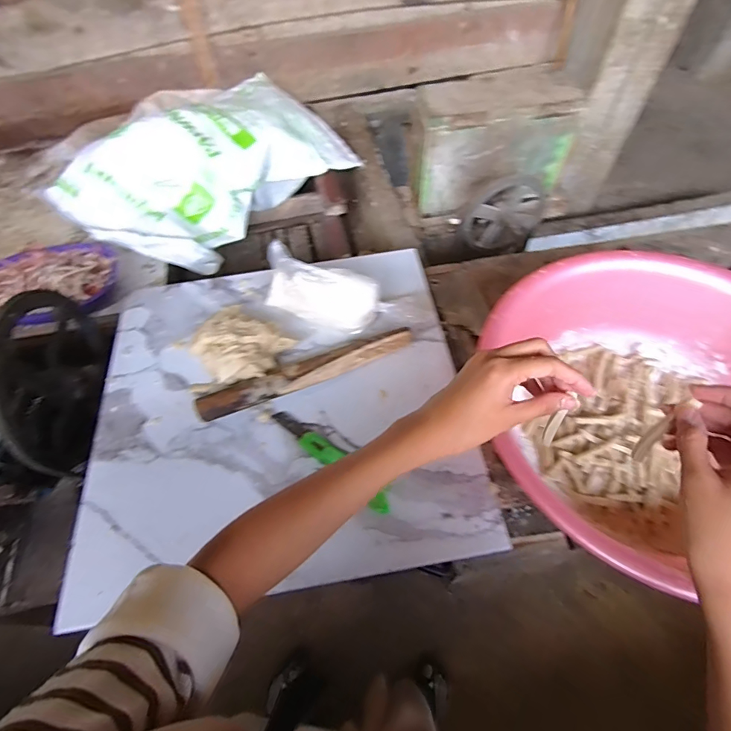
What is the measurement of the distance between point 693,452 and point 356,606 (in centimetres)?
116.1

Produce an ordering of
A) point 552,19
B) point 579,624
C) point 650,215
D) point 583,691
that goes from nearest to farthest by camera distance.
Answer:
point 583,691
point 579,624
point 552,19
point 650,215

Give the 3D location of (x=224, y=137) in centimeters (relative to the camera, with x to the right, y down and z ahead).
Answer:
(-34.0, -55.1, 103.4)

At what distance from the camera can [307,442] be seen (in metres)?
0.55

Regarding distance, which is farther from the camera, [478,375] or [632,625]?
[632,625]

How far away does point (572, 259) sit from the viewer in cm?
55.7

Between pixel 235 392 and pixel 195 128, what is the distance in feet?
2.58

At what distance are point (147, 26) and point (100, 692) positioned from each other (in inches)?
62.86

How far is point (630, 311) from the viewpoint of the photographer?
587 mm

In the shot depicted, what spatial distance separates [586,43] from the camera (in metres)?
1.45

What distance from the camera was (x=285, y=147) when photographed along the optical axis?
1.05 m

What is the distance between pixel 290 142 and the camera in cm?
104.3

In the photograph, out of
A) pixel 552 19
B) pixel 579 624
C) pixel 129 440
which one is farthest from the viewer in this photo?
pixel 552 19

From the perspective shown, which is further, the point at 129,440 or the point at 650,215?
the point at 650,215

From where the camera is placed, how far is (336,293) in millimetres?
602

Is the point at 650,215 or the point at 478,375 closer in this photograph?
the point at 478,375

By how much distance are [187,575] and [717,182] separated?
268.9 centimetres

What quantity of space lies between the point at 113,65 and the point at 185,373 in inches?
48.36

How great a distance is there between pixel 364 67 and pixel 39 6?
0.92 m

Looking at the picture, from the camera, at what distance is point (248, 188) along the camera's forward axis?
1.04m

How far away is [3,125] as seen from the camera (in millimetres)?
1286

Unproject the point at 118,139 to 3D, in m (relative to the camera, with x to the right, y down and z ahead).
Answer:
(-0.573, -0.525, 0.996)

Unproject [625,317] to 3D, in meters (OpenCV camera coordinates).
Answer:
(0.364, -0.067, 0.594)
